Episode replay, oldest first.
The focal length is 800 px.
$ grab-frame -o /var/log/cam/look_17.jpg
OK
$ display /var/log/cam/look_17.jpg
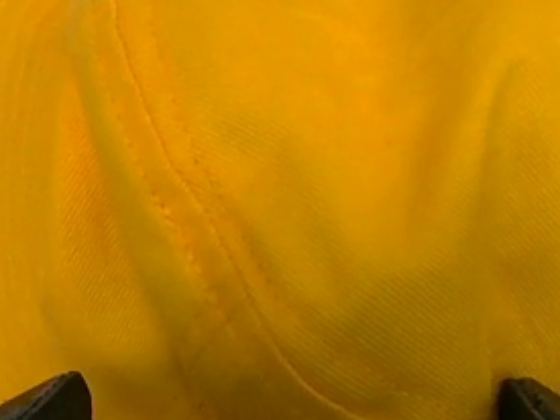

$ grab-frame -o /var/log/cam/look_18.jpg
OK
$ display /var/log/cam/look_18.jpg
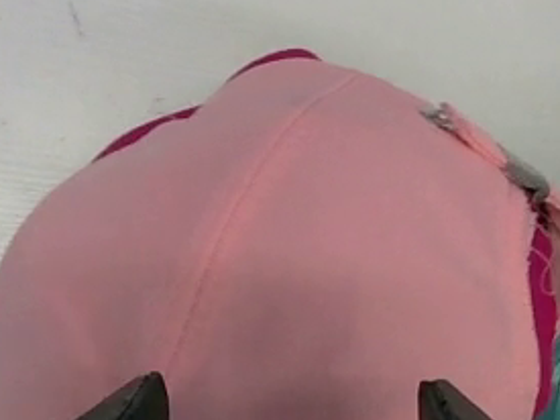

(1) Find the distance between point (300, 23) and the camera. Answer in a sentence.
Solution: It's 17.8in away.
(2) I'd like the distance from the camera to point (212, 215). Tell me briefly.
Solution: 6.7in or so.
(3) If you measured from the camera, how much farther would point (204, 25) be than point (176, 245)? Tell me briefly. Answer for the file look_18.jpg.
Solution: Approximately 10.7in.
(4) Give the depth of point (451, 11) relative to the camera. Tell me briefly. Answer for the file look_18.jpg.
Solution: Estimated at 18.7in.
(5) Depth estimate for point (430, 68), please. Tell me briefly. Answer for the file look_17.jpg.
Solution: About 5.3in from the camera.
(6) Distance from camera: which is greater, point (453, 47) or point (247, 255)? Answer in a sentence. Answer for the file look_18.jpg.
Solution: I think point (453, 47).
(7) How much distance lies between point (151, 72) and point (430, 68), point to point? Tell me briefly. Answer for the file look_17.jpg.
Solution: About 1.8in.
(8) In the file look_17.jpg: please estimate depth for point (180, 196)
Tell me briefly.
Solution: 5.1in.
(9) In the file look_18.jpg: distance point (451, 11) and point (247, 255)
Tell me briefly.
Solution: Straight line: 13.7in.
